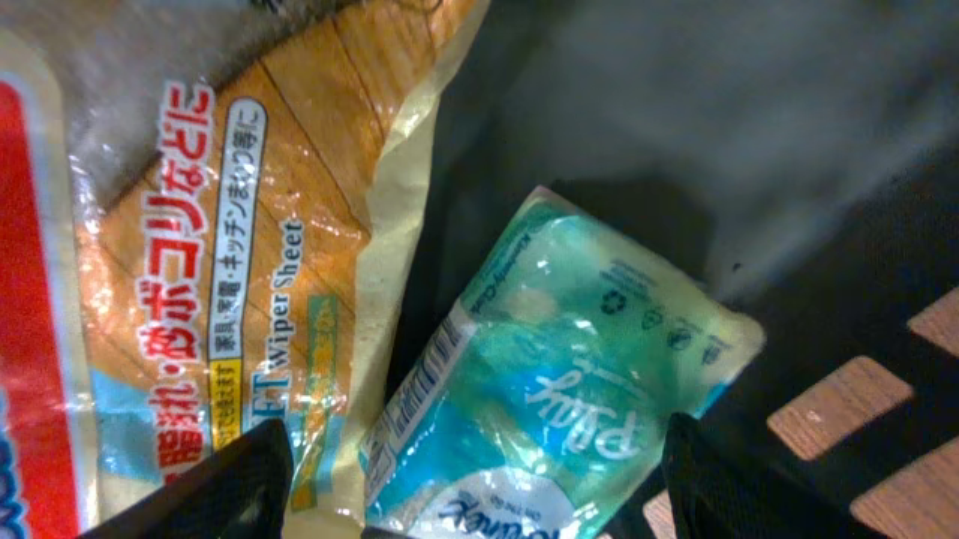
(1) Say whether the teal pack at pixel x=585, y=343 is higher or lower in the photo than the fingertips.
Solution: Higher.
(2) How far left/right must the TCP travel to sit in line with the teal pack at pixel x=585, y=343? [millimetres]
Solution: 20 millimetres right.
